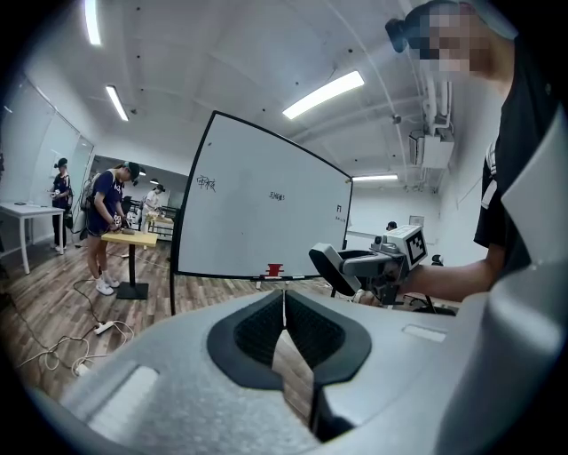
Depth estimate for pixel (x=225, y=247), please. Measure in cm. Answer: 71.3 cm
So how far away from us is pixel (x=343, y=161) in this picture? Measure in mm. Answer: 3798 mm
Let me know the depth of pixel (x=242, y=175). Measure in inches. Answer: 28.5 in
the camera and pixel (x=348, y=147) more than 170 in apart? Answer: no
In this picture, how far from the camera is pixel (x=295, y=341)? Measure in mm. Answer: 88 mm
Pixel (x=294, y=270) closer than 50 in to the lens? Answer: yes
